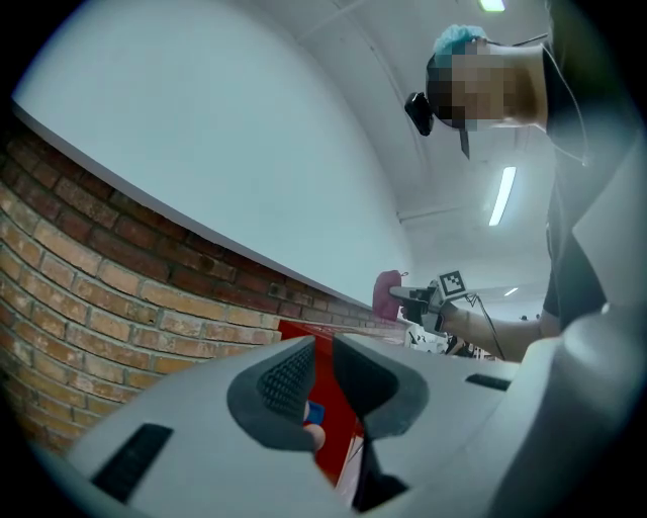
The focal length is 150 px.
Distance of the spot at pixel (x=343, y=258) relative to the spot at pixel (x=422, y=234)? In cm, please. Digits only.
241.8
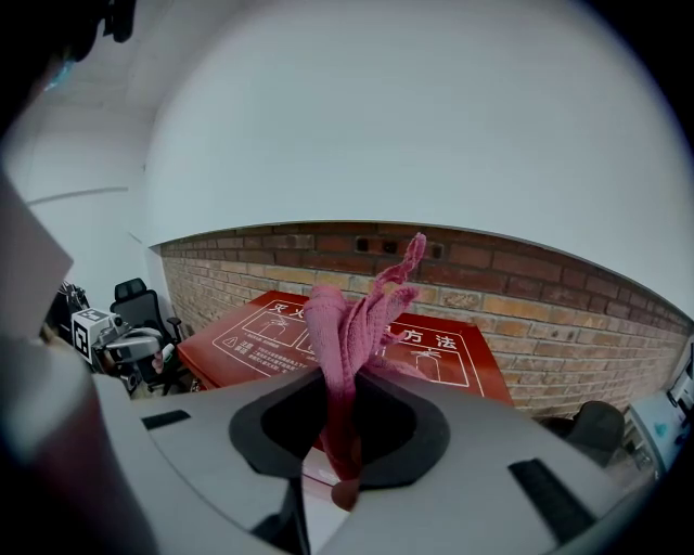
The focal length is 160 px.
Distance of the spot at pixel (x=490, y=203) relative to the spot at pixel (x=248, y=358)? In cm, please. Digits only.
42.0
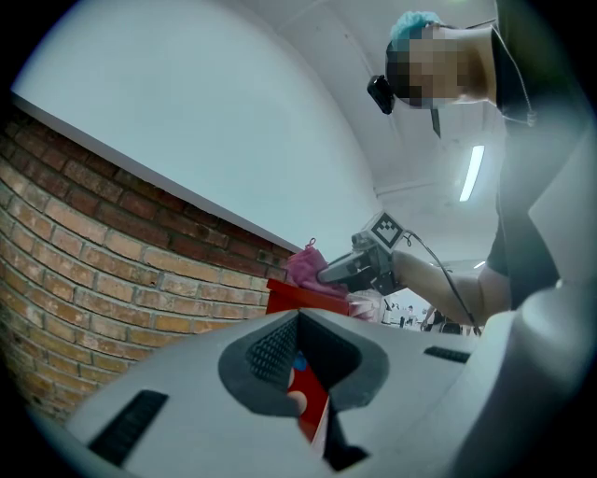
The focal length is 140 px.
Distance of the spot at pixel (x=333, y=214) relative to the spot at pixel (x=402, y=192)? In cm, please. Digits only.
205.1
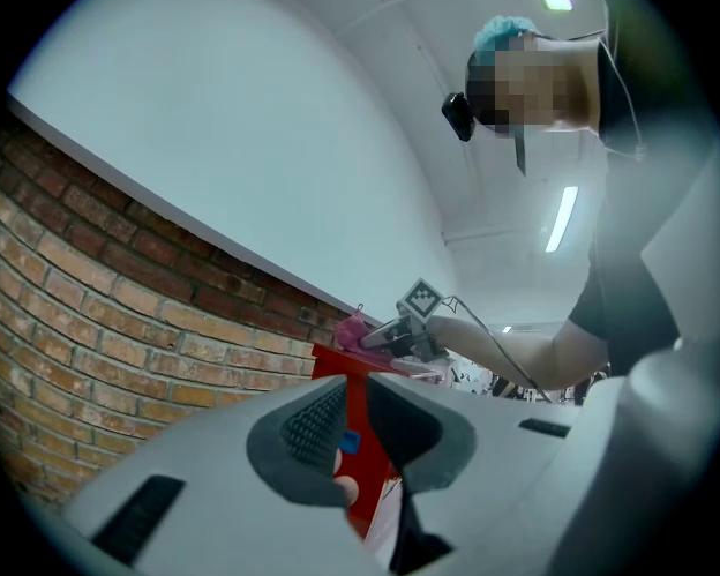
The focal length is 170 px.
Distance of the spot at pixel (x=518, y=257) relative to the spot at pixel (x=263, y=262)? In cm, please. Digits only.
318.3
